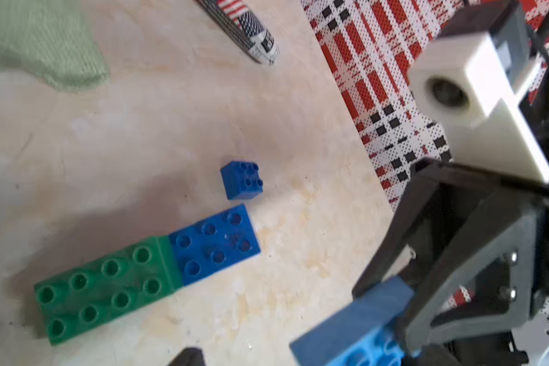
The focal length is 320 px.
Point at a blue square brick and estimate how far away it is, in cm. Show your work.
Position in the image: (213, 243)
Edge pixels: (203, 220), (223, 268)
Apparent size = sqrt((223 - 203)^2 + (268 - 220)^2) = 52 px
Actual size ≈ 3.0 cm
Distance from the camera = focal length * actual size / apparent size = 320 * 3.0 / 52 = 18.5 cm
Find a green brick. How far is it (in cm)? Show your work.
Position in the image: (95, 293)
Edge pixels: (96, 259), (120, 316)
Apparent size = sqrt((120 - 96)^2 + (316 - 259)^2) = 62 px
Actual size ≈ 3.0 cm
Distance from the camera = focal length * actual size / apparent size = 320 * 3.0 / 62 = 15.5 cm
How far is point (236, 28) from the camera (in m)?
0.389
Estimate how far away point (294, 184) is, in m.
0.402
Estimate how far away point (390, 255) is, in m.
0.163
